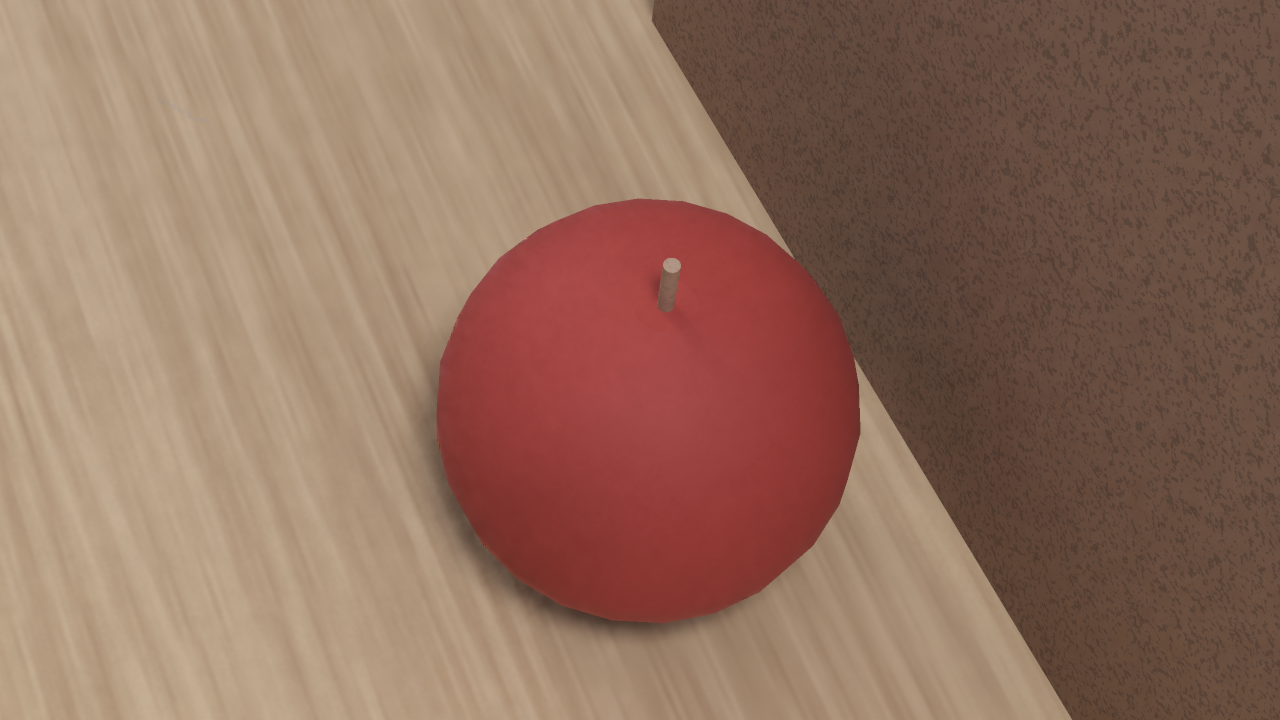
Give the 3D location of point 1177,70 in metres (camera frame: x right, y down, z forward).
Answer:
(0.064, -0.034, 0.276)

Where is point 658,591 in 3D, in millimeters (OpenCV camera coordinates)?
(3, 33, 337)

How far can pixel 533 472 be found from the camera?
0.33 metres

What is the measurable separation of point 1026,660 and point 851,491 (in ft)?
0.13

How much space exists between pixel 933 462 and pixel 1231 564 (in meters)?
0.09

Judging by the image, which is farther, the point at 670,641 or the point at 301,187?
the point at 301,187

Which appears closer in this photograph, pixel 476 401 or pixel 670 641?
pixel 476 401

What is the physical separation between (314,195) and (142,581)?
0.258 feet

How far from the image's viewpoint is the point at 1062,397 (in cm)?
33.2

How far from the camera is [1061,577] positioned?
1.158ft

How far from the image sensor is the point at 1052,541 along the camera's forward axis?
0.35 meters

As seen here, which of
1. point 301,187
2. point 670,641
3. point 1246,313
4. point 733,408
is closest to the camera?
point 1246,313

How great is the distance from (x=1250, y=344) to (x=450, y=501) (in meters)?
0.14

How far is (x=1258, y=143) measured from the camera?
26.6 centimetres

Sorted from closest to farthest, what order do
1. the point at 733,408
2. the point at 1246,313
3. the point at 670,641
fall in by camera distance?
the point at 1246,313 → the point at 733,408 → the point at 670,641

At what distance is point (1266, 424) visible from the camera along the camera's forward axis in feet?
0.93

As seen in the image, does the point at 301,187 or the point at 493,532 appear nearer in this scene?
the point at 493,532

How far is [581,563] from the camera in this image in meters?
0.34

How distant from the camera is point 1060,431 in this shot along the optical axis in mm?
337

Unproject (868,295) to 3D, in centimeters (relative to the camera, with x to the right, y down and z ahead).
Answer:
(3.8, -1.1, 38.4)

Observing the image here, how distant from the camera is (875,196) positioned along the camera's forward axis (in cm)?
36.8

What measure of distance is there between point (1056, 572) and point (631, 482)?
72 millimetres

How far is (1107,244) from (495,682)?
12.1cm
